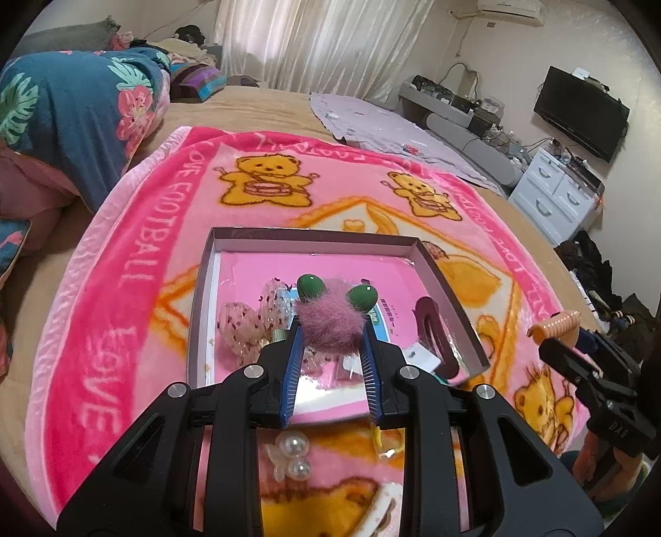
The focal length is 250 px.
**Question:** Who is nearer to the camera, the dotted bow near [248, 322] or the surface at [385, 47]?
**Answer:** the dotted bow near [248, 322]

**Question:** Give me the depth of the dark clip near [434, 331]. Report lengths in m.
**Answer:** approximately 0.276 meters

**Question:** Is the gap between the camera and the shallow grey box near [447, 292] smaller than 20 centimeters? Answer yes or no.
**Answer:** no

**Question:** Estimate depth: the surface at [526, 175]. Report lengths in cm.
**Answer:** approximately 127.0 centimeters

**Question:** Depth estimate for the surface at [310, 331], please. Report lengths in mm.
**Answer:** approximately 105 millimeters

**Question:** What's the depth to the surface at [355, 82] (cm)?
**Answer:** approximately 220.3 centimeters

